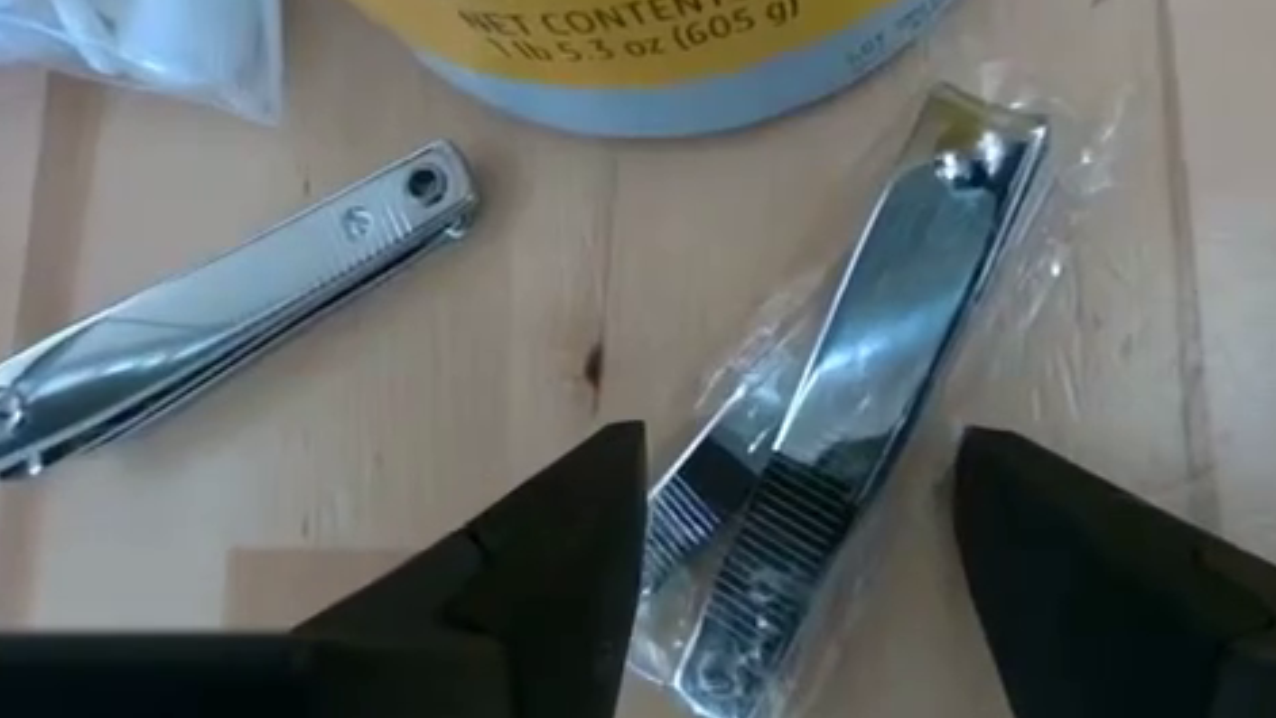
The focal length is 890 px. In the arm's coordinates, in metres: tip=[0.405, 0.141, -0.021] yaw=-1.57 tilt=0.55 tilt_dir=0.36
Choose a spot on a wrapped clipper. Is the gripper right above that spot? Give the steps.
Wrapped clipper: at (841, 424)
Spot straight below the gripper: (803, 454)
Offset right in the picture ≈ 0.005 m
Offset up in the picture ≈ 0.004 m
Picture right, in the arm's axes = (cos(yaw), sin(yaw)) = (cos(-1.57), sin(-1.57)) = (0.001, -1.000)
Picture up, in the arm's axes = (-sin(yaw), cos(yaw)) = (1.000, 0.001)
Move = offset right × picture right + offset up × picture up = 0.005 × (0.001, -1.000) + 0.004 × (1.000, 0.001) = (0.004, -0.005) m
Target = tip + move = (0.405, 0.141) + (0.004, -0.005) = (0.409, 0.136) m
Distance to move = √(0.004² + (-0.005)²) = 0.006 m
Lined up (within 0.02 m)? 0.006 < 0.02, so yes
